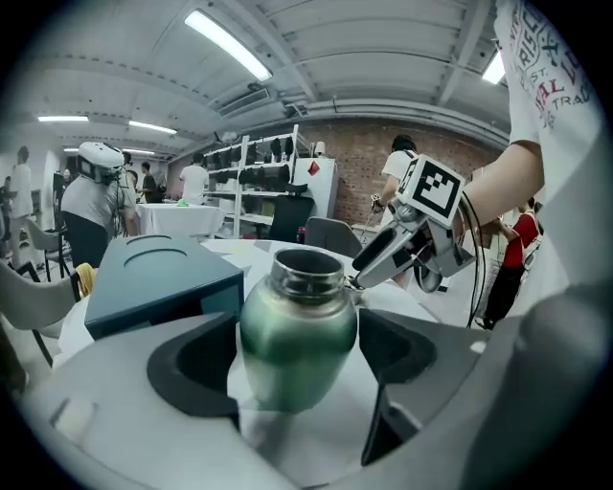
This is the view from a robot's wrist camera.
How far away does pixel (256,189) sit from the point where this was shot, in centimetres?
Around 224.4 cm
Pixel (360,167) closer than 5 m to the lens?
Yes
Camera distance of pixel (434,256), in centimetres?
Around 14.8 cm
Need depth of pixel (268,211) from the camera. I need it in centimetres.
Around 240.0 cm
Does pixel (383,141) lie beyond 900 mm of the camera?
Yes
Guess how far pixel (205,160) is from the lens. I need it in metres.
Around 2.558 m
